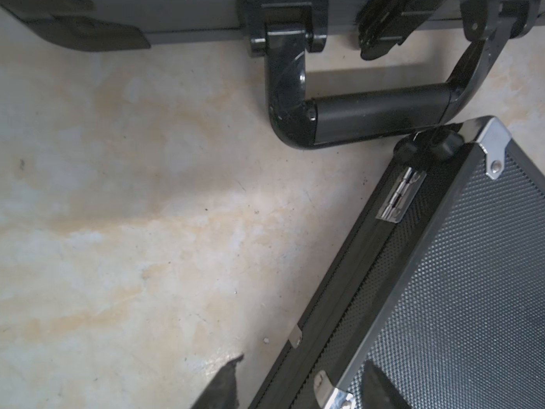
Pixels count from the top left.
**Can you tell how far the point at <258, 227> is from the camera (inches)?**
6.4 inches or so.

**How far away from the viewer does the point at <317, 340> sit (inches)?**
That's 5.6 inches.

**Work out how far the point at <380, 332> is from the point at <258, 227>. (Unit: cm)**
Straight line: 8.5 centimeters.

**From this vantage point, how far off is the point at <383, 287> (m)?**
Maybe 0.123 meters.

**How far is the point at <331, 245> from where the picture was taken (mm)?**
Roughly 172 millimeters from the viewpoint.

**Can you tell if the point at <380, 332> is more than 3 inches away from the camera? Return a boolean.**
True

